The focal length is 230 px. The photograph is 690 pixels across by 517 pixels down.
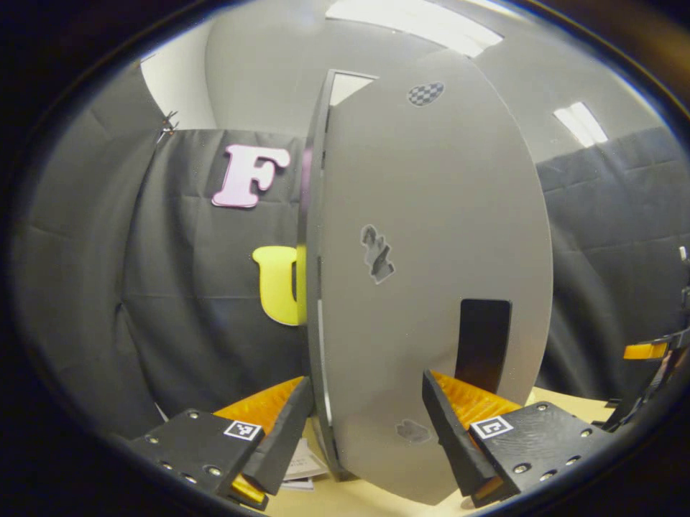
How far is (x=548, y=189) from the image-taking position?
0.893 m

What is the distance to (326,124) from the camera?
334mm

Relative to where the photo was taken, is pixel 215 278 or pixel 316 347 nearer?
pixel 316 347

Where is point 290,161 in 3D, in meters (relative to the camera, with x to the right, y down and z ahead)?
(-0.258, -0.515, 0.966)

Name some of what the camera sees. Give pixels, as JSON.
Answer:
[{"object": "papers", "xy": [302, 467]}]

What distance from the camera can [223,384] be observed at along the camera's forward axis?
66.3cm

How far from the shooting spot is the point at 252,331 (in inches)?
30.51

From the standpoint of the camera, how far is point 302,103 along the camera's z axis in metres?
1.655

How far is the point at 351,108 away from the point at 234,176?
2.369 ft

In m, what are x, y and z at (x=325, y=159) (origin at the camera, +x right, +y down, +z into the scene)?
(-0.031, -0.175, 0.326)

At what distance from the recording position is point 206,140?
2.480 feet

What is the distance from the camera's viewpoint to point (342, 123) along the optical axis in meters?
0.302

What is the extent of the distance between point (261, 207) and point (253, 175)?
0.171m

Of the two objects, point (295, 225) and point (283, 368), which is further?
point (295, 225)

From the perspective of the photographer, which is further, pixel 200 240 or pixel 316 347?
pixel 200 240

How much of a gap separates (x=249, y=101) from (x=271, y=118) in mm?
341

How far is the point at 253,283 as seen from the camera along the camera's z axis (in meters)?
0.814

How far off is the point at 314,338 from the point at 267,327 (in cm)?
58.6
